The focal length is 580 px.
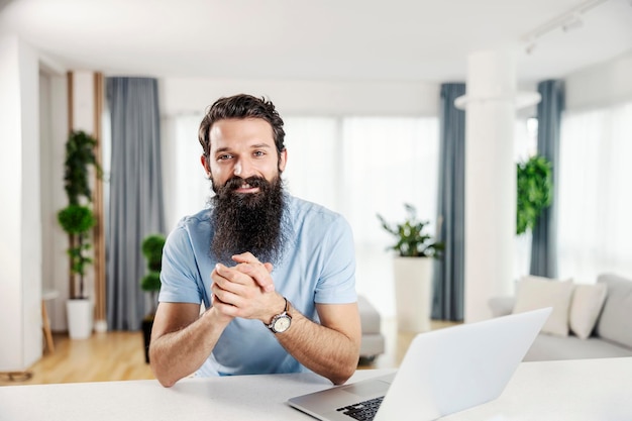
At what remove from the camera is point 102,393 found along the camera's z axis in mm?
1254

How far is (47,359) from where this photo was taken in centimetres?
470

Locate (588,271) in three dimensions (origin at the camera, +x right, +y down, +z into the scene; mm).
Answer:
(2608, 581, 5578)

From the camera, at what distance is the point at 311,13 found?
12.9 ft

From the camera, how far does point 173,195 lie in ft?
19.7

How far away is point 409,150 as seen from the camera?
6246mm

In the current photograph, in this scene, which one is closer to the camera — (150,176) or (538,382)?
(538,382)

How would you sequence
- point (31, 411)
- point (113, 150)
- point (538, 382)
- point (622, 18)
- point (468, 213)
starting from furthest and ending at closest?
1. point (113, 150)
2. point (468, 213)
3. point (622, 18)
4. point (538, 382)
5. point (31, 411)

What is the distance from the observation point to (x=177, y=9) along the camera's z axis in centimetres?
381

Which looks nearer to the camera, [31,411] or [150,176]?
[31,411]

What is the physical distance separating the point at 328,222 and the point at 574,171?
191 inches

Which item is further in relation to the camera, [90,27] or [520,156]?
[520,156]

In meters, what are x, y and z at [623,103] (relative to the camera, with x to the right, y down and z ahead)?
(2.69, -0.94, 5.09)

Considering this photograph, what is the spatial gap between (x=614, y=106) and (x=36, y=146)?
16.2 ft

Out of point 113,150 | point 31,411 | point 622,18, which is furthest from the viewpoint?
point 113,150

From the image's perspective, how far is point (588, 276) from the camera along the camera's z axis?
5.57 metres

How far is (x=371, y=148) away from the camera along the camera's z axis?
20.4ft

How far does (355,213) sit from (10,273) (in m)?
3.32

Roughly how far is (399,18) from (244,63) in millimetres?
1754

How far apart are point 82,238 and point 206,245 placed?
4.42m

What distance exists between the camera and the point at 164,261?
1.57m

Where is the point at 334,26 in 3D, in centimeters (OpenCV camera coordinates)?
(14, -133, 422)

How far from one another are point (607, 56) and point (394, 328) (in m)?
3.18
